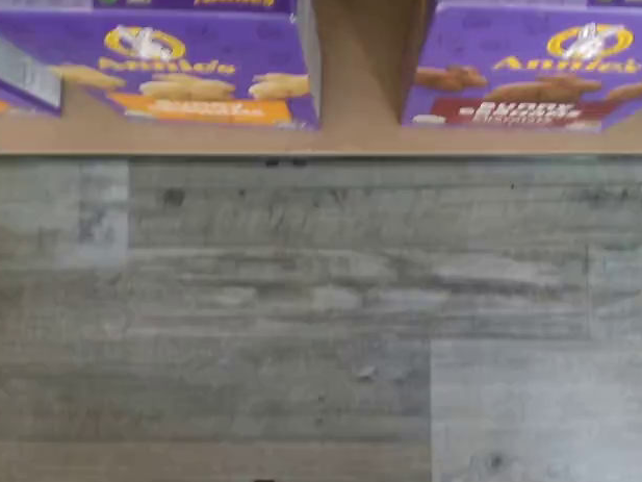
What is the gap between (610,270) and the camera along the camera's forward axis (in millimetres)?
501

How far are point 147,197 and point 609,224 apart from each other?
375 millimetres

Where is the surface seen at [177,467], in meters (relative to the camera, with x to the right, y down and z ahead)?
(-0.117, 0.184, 0.511)

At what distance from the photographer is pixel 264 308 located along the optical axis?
0.513 meters

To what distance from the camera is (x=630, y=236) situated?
0.501 metres

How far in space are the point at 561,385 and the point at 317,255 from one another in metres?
0.220

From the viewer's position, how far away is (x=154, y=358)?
51.6 centimetres

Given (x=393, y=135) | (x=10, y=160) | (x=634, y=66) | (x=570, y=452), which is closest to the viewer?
(x=634, y=66)

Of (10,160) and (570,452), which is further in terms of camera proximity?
(10,160)

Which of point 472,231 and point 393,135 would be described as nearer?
point 393,135

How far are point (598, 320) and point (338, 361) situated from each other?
21.0 cm

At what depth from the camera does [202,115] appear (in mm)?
410

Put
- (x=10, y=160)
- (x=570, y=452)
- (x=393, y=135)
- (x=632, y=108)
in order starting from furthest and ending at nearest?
1. (x=10, y=160)
2. (x=570, y=452)
3. (x=393, y=135)
4. (x=632, y=108)

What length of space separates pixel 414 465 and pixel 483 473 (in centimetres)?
5.5

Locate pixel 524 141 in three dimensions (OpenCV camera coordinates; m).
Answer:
(0.143, -0.070, 0.442)

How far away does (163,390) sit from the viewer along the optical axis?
514mm

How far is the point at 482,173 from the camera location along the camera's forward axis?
0.510 m

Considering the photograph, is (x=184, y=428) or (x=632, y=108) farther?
(x=184, y=428)

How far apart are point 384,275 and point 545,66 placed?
242mm

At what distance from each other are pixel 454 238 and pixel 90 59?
31.0cm

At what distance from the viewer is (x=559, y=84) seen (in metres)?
0.331

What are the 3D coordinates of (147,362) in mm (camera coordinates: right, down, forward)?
(-142, 100, 516)

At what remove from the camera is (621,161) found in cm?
50.5
